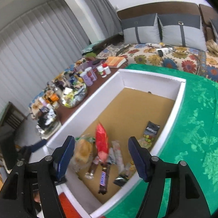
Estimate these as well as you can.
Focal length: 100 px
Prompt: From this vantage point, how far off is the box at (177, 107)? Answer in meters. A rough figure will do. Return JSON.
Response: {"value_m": 0.23}

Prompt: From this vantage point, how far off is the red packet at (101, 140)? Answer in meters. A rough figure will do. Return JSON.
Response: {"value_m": 0.30}

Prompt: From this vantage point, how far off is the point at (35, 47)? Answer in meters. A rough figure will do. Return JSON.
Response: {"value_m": 1.81}

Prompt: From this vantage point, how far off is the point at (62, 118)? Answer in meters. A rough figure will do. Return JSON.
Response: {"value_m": 0.69}

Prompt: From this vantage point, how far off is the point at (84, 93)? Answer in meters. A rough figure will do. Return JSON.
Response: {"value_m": 0.73}

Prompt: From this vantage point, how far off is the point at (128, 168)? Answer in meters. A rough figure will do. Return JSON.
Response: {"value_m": 0.25}

